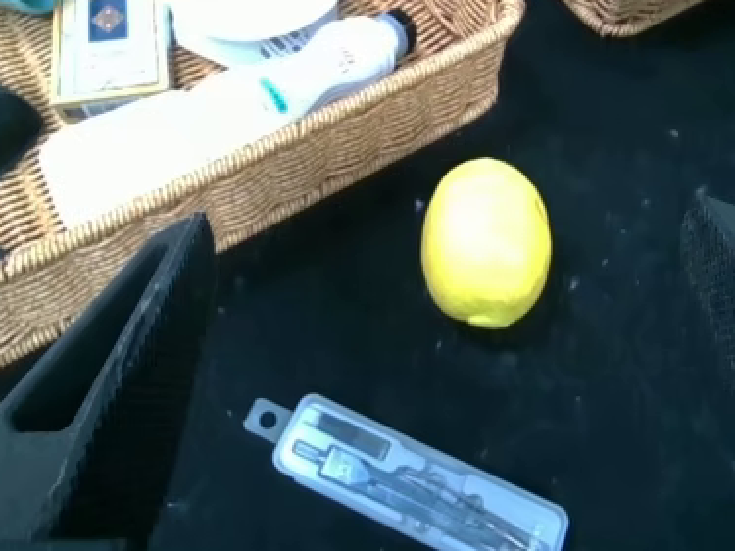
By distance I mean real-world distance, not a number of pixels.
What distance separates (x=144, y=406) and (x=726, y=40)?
1.432ft

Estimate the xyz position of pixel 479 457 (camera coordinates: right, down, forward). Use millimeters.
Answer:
(51, 82, 288)

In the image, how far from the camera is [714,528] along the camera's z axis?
274mm

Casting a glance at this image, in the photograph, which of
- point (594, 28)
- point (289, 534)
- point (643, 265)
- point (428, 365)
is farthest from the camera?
point (594, 28)

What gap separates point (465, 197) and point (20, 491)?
23.4 centimetres

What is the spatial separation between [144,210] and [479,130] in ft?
0.639

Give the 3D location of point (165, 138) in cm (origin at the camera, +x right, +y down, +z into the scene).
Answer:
(-10.0, -6.8, 31.6)

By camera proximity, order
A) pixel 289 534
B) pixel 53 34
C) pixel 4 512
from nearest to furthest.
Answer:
pixel 4 512 < pixel 289 534 < pixel 53 34

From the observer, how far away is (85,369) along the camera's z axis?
0.289 feet

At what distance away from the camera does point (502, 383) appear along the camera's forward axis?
30.2 centimetres

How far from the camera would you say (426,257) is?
0.949 ft

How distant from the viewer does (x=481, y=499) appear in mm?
270

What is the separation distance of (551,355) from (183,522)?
18.3 cm

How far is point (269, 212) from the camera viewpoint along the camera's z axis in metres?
0.326

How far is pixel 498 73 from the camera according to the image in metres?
0.382

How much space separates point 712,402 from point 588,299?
0.075m

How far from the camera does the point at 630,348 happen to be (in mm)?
309

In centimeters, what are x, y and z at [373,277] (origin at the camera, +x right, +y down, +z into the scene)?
(0.4, 0.1, 32.6)

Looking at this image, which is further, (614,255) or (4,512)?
(614,255)

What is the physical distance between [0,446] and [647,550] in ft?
0.896

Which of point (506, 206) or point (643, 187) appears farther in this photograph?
point (643, 187)

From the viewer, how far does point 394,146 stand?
1.116 feet

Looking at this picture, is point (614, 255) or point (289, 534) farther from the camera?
point (614, 255)
